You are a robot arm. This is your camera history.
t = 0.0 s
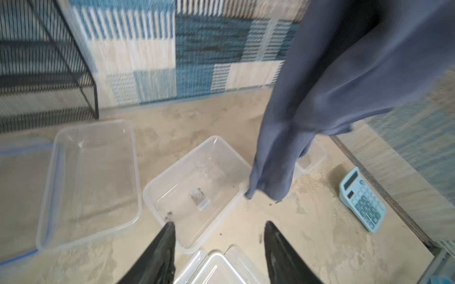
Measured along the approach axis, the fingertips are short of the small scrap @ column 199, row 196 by 0.240 m.
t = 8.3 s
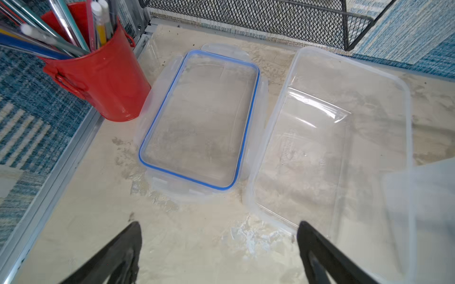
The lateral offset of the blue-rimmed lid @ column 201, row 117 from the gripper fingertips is 0.032 m to the left.
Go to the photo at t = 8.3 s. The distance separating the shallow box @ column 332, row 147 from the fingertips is 0.245 m.
